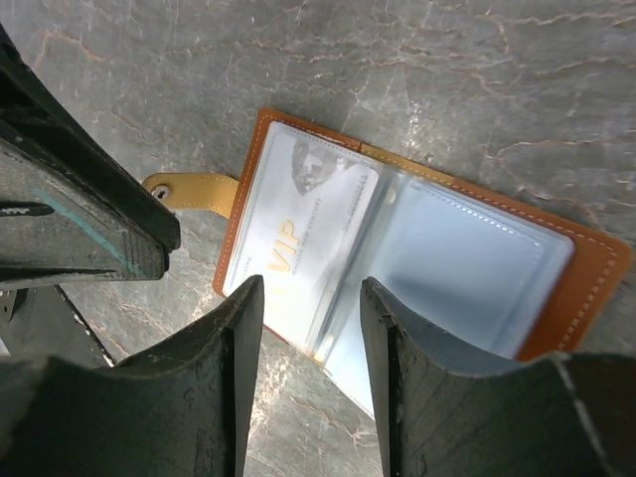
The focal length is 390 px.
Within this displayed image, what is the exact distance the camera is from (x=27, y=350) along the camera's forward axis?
0.355 metres

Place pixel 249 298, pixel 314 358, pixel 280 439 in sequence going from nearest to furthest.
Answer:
pixel 249 298 < pixel 314 358 < pixel 280 439

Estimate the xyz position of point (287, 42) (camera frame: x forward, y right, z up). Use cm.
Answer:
(18.3, -1.4, 9.3)

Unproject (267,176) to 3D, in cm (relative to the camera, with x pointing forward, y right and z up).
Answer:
(18.5, -2.3, 3.0)

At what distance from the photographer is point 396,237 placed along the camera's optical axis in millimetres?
156

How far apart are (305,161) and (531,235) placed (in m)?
0.094

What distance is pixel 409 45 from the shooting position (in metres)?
0.154

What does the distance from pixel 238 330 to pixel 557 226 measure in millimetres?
110

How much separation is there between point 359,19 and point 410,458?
0.162m

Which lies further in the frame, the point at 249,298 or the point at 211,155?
the point at 211,155

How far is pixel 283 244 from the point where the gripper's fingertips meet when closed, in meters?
0.041

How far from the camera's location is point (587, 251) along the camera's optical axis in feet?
0.414

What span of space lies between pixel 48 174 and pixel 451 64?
0.140 meters

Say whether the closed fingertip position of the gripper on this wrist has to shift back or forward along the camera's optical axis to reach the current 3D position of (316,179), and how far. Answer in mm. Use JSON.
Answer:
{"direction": "forward", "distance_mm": 22}

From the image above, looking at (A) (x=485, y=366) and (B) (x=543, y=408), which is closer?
(B) (x=543, y=408)

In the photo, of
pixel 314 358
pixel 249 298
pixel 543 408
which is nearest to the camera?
pixel 543 408

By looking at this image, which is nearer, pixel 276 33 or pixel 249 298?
pixel 249 298

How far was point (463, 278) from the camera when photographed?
14.4 centimetres

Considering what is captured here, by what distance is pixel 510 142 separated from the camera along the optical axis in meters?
0.139

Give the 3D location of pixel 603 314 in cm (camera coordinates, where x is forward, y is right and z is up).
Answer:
(12.9, 9.6, -2.5)

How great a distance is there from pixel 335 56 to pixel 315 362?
14.0cm

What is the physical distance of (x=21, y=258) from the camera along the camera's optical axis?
0.387 feet

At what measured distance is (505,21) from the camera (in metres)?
0.136

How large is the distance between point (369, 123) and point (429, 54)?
0.115 ft

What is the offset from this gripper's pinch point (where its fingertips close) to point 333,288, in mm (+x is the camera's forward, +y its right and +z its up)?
(23, 10, -4)

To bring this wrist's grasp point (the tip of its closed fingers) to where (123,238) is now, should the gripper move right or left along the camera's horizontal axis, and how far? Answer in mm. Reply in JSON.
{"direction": "left", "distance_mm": 57}

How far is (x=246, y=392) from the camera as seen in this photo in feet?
0.373
